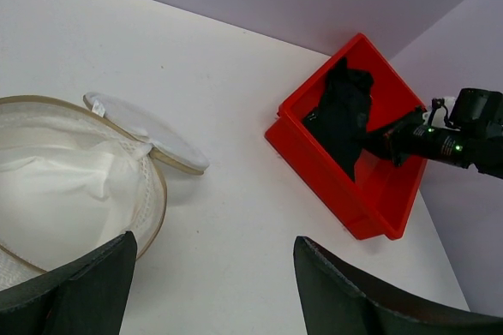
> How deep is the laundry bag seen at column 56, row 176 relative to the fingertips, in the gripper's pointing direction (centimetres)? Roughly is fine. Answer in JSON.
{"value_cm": 12}
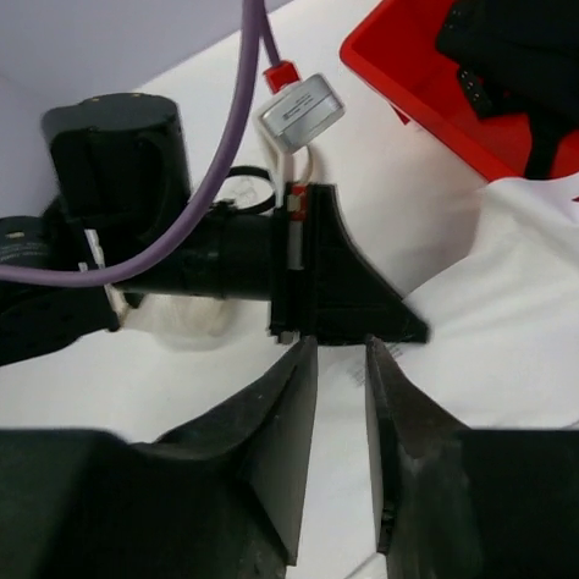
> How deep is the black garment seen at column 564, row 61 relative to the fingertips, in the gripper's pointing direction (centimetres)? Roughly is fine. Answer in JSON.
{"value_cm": 25}
